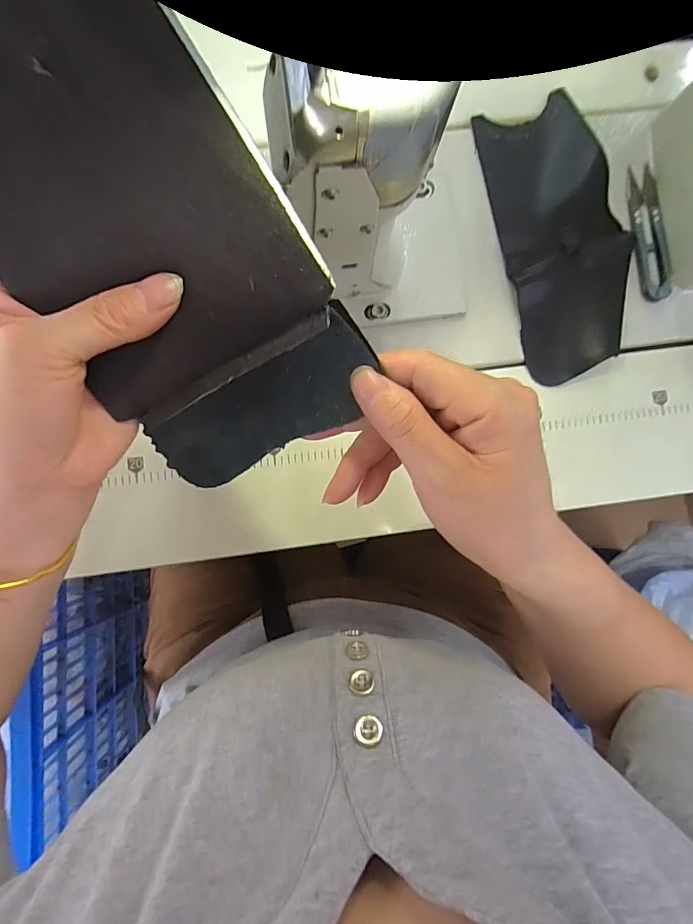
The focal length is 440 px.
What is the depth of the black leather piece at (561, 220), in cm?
32.7
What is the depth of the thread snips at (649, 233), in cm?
33.5
